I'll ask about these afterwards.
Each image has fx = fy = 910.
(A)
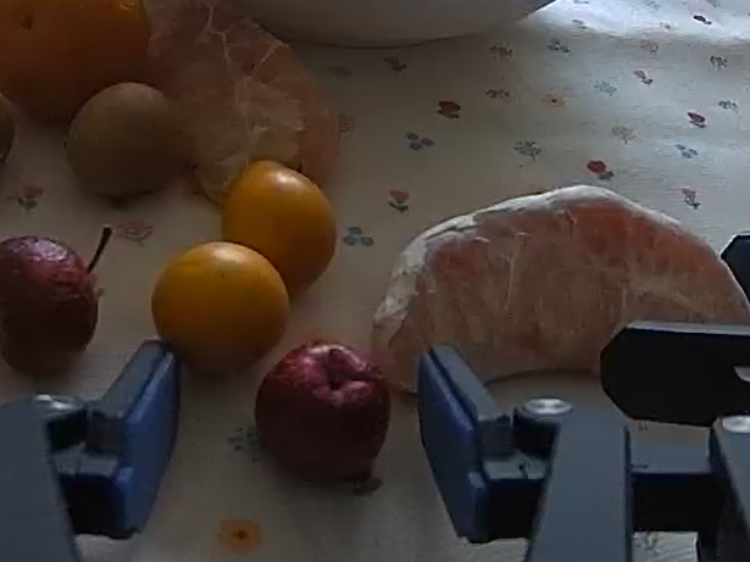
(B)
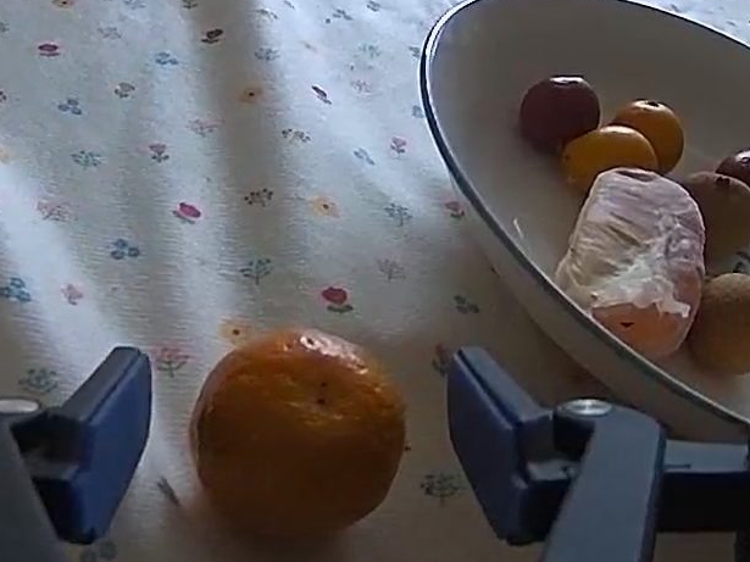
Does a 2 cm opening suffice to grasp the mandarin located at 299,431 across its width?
nope
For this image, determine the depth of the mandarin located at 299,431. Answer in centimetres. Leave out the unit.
15.3
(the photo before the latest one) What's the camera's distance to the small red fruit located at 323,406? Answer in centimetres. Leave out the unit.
15.3
